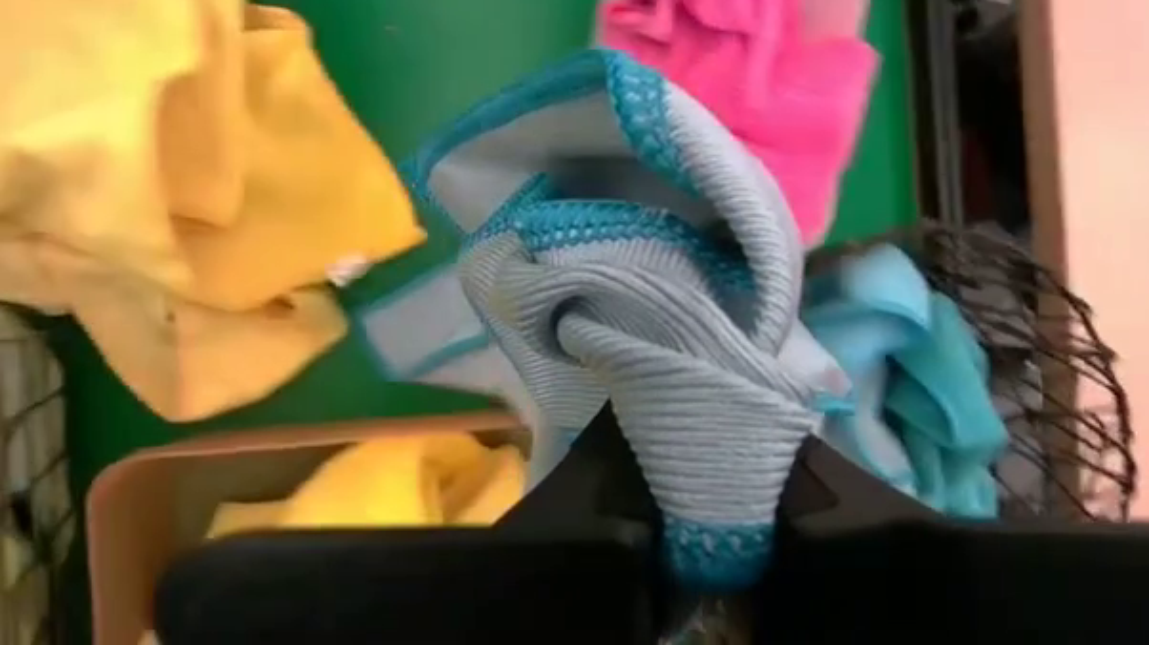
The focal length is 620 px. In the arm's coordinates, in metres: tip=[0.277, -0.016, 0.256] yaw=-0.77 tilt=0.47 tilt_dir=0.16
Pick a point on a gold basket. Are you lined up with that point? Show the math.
Gold basket: pixel (35, 512)
Where the gripper would land: (497, 335)
Error right in the picture ≈ -0.197 m
Error up in the picture ≈ -0.070 m
Picture right, in the arm's axes = (cos(yaw), sin(yaw)) = (cos(-0.77), sin(-0.77)) = (0.718, -0.696)
Picture up, in the arm's axes = (-sin(yaw), cos(yaw)) = (0.696, 0.718)
Move = error right × picture right + error up × picture up = -0.197 × (0.718, -0.696) + (-0.070) × (0.696, 0.718) = (-0.190, 0.087) m
Target = tip + move = (0.277, -0.016) + (-0.190, 0.087) = (0.087, 0.071) m
Length of the move = √((-0.190)² + 0.087²) = 0.209 m
Lined up (within 0.02 m)? 0.209 ≥ 0.02, so no
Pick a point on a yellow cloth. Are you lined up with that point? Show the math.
Yellow cloth: pixel (413, 479)
Where the gripper would land: (497, 335)
Error right in the picture ≈ -0.045 m
Error up in the picture ≈ -0.061 m
Picture right, in the arm's axes = (cos(yaw), sin(yaw)) = (cos(-0.77), sin(-0.77)) = (0.718, -0.696)
Picture up, in the arm's axes = (-sin(yaw), cos(yaw)) = (0.696, 0.718)
Move = error right × picture right + error up × picture up = -0.045 × (0.718, -0.696) + (-0.061) × (0.696, 0.718) = (-0.075, -0.012) m
Target = tip + move = (0.277, -0.016) + (-0.075, -0.012) = (0.202, -0.028) m
Length of the move = √((-0.075)² + (-0.012)²) = 0.076 m
Lined up (within 0.02 m)? 0.076 ≥ 0.02, so no
